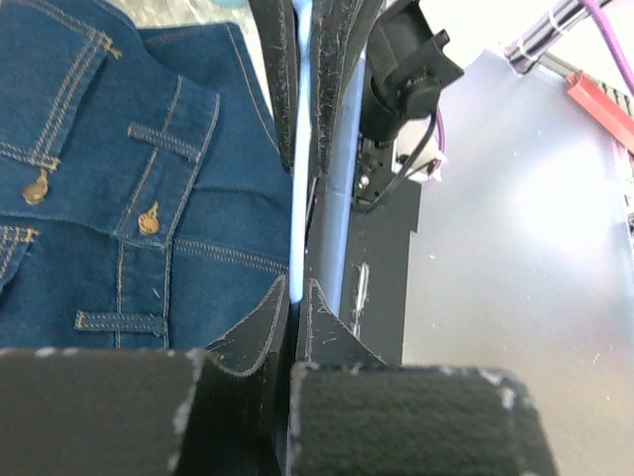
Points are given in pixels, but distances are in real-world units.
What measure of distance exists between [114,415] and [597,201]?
71.9 centimetres

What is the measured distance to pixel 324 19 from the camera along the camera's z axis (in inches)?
3.74

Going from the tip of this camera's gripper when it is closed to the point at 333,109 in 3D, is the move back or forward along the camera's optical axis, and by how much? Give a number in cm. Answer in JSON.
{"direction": "back", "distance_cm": 4.0}

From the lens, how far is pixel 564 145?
23.97 inches

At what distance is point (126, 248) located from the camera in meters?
0.30

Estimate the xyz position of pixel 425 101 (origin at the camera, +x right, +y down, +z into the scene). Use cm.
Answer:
(10.0, -12.7, 35.3)

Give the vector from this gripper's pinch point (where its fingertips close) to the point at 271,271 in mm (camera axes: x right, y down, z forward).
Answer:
(-34, 10, 205)

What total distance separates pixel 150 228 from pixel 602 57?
81.0cm

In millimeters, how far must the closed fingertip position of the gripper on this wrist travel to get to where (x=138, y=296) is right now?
194

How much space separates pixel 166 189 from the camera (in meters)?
0.32

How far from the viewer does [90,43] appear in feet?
1.03

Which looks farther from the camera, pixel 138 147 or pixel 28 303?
pixel 138 147

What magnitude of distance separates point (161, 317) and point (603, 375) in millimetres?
511

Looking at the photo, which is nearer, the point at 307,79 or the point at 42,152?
the point at 307,79

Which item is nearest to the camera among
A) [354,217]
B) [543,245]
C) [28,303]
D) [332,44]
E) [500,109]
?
[332,44]

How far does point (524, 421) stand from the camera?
0.03 m

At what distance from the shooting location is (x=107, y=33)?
32.2 cm

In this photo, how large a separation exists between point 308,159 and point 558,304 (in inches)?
19.22

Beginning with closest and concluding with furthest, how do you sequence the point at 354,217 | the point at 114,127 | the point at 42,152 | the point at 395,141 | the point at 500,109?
the point at 42,152 < the point at 114,127 < the point at 354,217 < the point at 395,141 < the point at 500,109

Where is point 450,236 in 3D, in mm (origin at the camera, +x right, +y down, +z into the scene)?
(157, -5, 452)

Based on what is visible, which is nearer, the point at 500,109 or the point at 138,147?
the point at 138,147

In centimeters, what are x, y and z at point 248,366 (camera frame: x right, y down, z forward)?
(-1.2, 2.3, 7.0)

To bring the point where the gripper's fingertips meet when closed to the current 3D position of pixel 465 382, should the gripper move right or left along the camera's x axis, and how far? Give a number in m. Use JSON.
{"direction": "right", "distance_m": 0.019}

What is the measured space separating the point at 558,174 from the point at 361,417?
663mm

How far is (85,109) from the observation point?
1.022ft

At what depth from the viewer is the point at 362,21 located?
0.12 m

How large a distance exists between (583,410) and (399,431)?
537 millimetres
